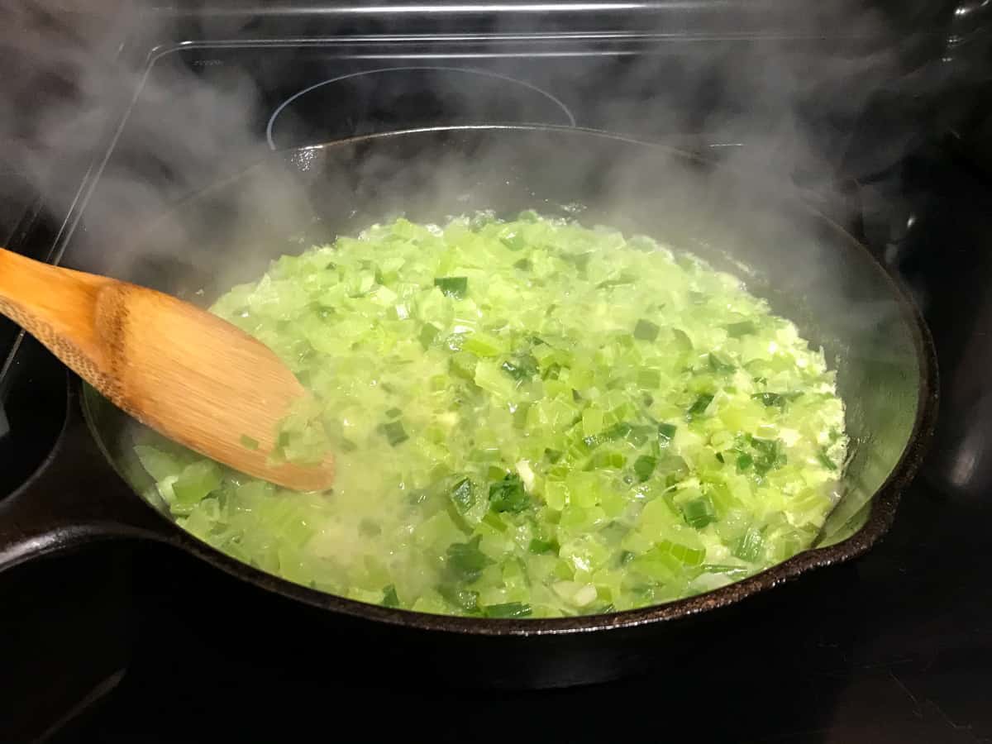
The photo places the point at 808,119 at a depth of 44 centimetres.
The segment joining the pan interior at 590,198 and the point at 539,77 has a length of 6 centimetres.
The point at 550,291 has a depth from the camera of 40 centimetres.
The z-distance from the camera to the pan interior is 42 centimetres.
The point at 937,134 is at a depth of 44 centimetres.
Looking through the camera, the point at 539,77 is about 44 centimetres away.
